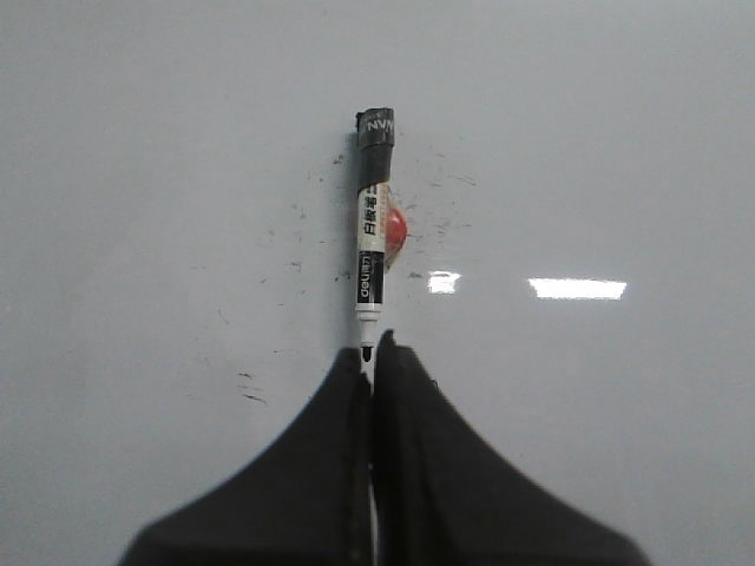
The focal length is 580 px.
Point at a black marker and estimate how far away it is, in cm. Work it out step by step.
Location: (375, 120)
Edge pixels: (375, 109), (375, 344)
Size in the image = 344 - 109 = 235 px
True size ≈ 13.3 cm
Depth = focal length × true size / size in the image = 580 × 13.3 / 235 = 32.8 cm
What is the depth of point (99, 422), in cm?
33.0
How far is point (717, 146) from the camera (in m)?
0.344
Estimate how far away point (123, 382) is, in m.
0.332
